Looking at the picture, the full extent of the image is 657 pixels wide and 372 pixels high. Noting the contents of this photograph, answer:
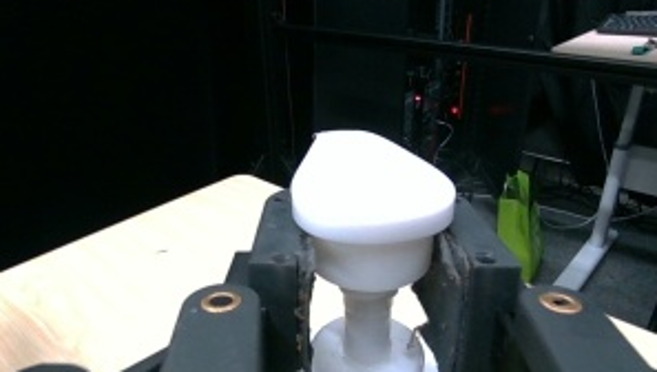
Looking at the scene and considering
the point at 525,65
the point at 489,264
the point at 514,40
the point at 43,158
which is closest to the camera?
the point at 489,264

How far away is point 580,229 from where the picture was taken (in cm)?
182.3

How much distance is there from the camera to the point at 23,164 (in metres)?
1.22

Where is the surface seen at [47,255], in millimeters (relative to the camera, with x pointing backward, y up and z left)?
(-590, -87, 351)

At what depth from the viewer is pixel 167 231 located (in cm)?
63.9

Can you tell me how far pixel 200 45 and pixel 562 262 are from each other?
1413 millimetres

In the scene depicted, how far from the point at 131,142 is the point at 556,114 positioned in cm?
161.9

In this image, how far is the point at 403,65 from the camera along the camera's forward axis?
1645mm

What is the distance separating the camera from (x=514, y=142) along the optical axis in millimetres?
1642

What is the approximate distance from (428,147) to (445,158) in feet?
0.38

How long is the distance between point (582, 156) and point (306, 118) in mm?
1131

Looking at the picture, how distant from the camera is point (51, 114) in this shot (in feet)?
4.07

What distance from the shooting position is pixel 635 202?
1.84 meters

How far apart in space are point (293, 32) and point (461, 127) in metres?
0.99

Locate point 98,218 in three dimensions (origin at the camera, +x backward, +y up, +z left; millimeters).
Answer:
(-1428, -97, 691)

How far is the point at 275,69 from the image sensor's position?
5.268ft

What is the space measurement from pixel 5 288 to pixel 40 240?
88.7 centimetres

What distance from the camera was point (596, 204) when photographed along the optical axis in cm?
195.1

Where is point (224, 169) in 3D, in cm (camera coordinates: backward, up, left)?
(-182.2, 6.2, 39.5)

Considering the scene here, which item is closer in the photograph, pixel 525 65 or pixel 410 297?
pixel 410 297

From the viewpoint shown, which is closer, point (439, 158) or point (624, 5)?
point (624, 5)

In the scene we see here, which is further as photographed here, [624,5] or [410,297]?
[624,5]

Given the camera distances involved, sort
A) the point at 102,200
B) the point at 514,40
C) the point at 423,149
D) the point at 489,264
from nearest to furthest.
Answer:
the point at 489,264 < the point at 102,200 < the point at 514,40 < the point at 423,149
